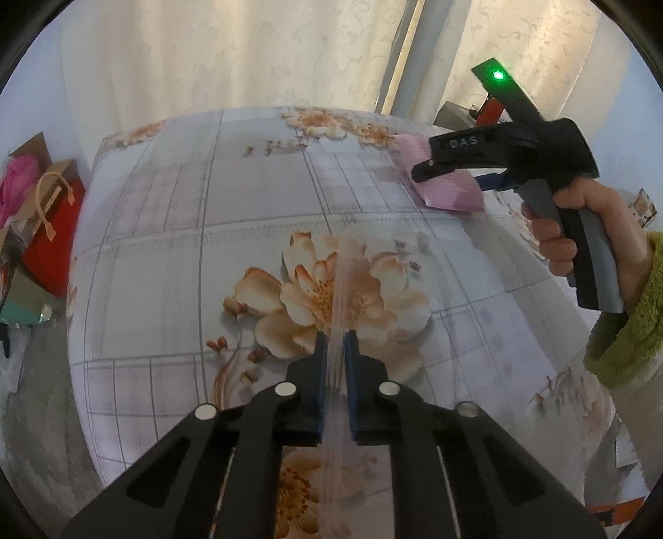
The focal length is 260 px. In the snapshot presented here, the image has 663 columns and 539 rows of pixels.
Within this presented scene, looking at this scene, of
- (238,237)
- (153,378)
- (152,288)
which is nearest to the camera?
(153,378)

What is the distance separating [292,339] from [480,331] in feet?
0.450

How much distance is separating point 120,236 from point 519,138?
30.6 centimetres

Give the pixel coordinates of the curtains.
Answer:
(232, 54)

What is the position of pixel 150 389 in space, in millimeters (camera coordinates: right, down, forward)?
(-102, 63, 106)

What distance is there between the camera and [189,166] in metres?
0.213

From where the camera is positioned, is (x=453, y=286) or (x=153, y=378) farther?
(x=453, y=286)

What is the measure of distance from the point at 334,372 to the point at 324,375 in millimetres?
45

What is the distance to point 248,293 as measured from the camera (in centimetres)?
15.1

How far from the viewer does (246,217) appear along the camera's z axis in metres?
0.185

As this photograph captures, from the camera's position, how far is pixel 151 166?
209 millimetres

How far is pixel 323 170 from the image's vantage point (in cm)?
23.6

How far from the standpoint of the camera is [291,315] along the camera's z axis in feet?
0.487

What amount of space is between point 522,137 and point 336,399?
19.8cm

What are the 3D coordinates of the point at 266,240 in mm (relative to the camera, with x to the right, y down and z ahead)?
(-46, -27, 176)

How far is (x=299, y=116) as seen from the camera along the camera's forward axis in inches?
11.76

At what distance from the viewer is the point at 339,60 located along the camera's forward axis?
2.032 ft

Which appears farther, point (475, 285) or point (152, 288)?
point (475, 285)
